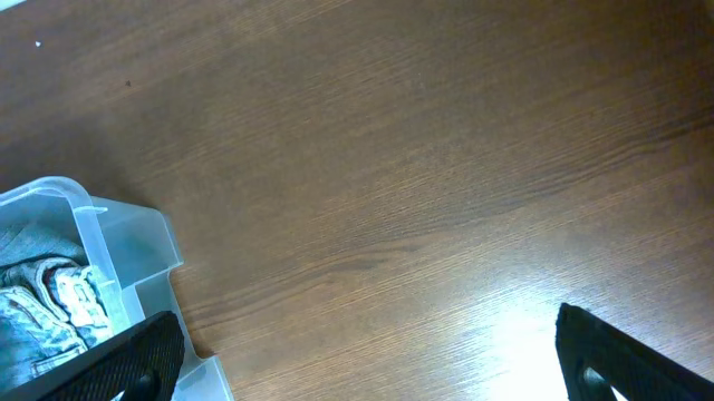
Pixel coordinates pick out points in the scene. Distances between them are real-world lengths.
[request] what is distance between point (587, 20) and point (42, 369)
[reply] ~607 mm
[request] How much distance separates the camera from point (587, 20)?
[reply] ~382 mm
[request] What distance is there between point (250, 329) and point (613, 209)?
[reply] ~398 mm
[request] Has point (613, 209) got more than 650 mm of space between it and the camera?
[reply] no
